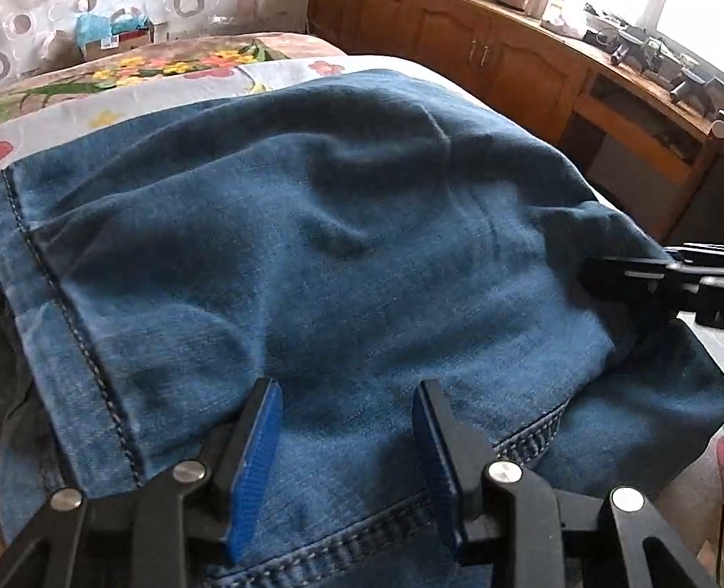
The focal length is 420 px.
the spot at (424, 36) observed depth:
54.7 inches
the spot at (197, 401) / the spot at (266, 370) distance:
1.0 inches
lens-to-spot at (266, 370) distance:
4.6 inches
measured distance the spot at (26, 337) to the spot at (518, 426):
5.7 inches
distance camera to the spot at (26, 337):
3.5 inches
